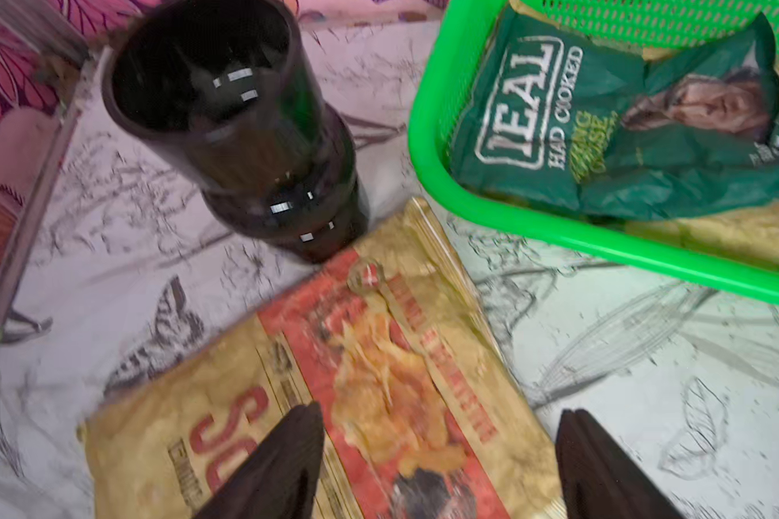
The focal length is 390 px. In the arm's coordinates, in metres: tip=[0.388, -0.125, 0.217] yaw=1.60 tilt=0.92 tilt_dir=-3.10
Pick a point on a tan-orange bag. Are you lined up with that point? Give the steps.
Tan-orange bag: at (385, 379)
Where the gripper would land if lowered vertically: (447, 415)
Gap right in the image ≈ -0.043 m
Gap up in the image ≈ 0.022 m
Image right, in the arm's axes = (cos(yaw), sin(yaw)) = (cos(1.60), sin(1.60)) = (-0.029, 1.000)
Image up, in the arm's axes = (-sin(yaw), cos(yaw)) = (-1.000, -0.029)
Move = gap right × image right + gap up × image up = -0.043 × (-0.029, 1.000) + 0.022 × (-1.000, -0.029) = (-0.021, -0.044) m
Goal = tip + move = (0.388, -0.125) + (-0.021, -0.044) = (0.367, -0.169) m
Distance to move = √((-0.021)² + (-0.044)²) = 0.049 m
Lined up (within 0.02 m)? 0.049 ≥ 0.02, so no
